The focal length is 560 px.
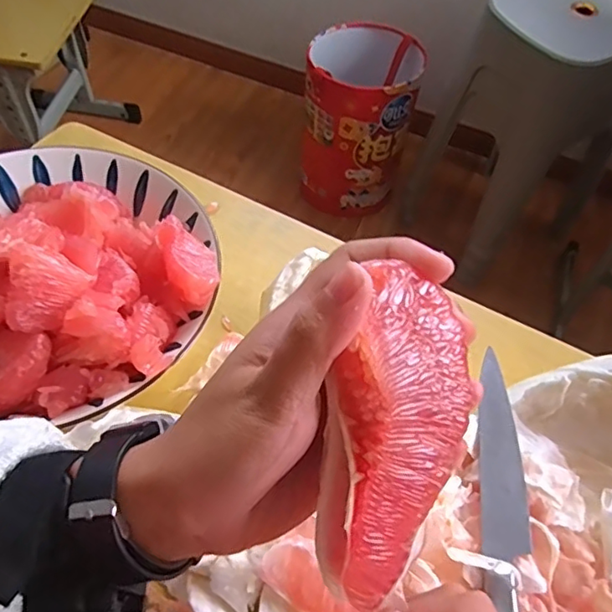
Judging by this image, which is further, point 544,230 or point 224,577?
point 544,230

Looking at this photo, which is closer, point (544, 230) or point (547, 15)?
point (547, 15)

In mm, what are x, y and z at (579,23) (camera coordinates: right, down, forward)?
(492, -506, 1021)

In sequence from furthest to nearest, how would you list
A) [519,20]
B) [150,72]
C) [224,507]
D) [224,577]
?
[150,72], [519,20], [224,577], [224,507]

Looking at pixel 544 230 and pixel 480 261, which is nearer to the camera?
pixel 480 261

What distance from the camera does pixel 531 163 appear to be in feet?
3.613

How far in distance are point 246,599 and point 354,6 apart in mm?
1576

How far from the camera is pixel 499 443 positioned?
30.0cm

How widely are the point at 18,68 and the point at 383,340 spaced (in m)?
1.283

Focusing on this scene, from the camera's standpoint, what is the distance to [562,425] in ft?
1.025

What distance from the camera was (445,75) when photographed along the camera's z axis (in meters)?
1.488

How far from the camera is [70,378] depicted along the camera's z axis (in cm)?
28.7

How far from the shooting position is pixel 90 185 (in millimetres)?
373

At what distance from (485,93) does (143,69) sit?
106.4 centimetres

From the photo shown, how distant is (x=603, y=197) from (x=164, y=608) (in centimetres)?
157.6

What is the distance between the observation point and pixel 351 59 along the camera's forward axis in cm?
131.3

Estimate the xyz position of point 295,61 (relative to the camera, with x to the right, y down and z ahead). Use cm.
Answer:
(-2.9, -71.7, 166.5)

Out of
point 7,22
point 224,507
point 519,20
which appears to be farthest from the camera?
point 7,22

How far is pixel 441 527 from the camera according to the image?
271 mm

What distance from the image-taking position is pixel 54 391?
281 mm

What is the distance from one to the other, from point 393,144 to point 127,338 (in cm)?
111.8

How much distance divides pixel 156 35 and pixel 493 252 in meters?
1.221

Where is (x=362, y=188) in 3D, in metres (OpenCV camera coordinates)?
(0.139, -0.289, 1.387)
